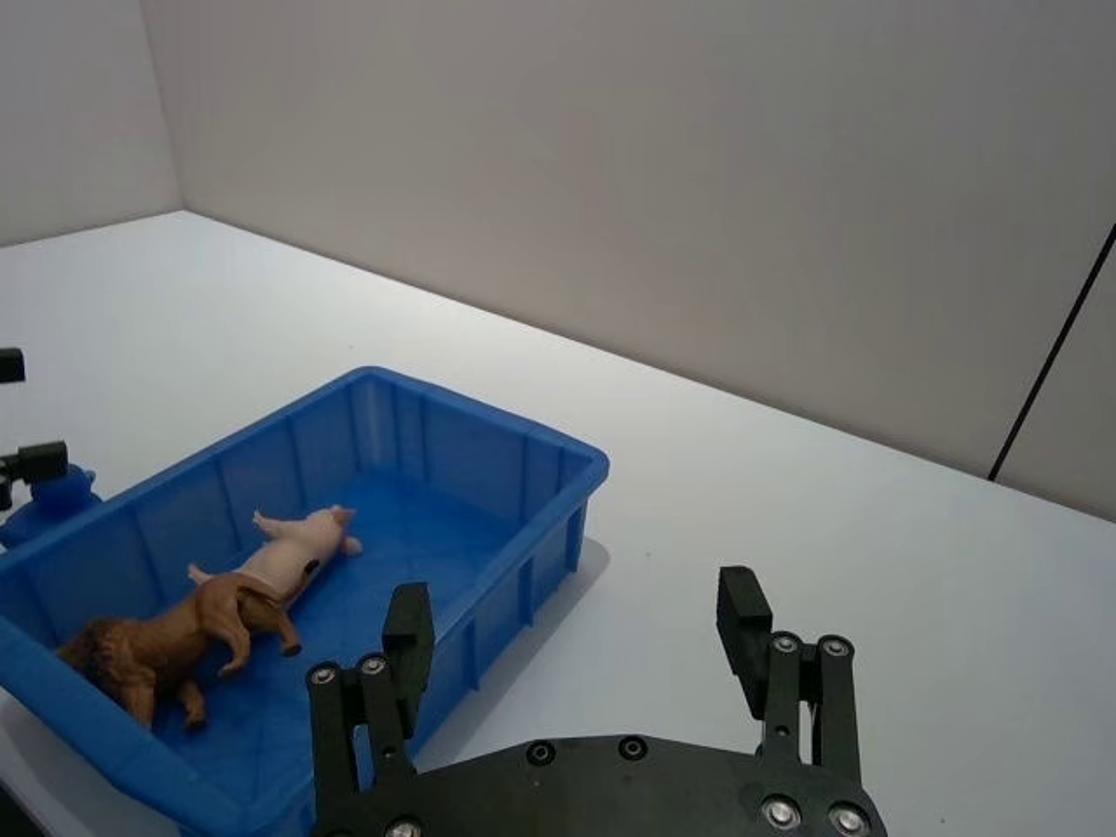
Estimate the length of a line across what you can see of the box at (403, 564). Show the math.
True size ~ 25.2 cm
Edges: (63, 741), (607, 459)
Size in pixels = sqrt((607 - 63)**2 + (741 - 459)**2) = 613 px
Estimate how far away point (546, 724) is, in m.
0.314
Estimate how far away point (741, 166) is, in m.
0.501
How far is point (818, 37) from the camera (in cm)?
44.1
